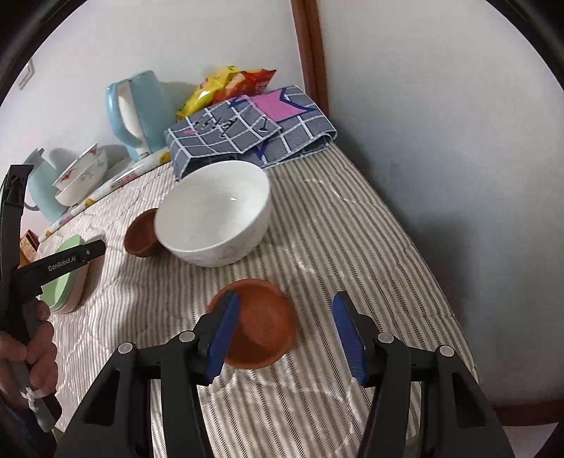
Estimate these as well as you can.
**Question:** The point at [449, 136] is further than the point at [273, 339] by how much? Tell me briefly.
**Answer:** by 1.8 inches

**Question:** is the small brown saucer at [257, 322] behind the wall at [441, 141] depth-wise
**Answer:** Nope.

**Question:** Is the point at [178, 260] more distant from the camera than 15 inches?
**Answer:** Nope.

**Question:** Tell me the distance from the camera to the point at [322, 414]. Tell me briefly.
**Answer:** Approximately 5.1 inches.

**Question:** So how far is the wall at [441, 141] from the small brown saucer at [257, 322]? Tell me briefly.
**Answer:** Roughly 12.8 inches in a straight line.

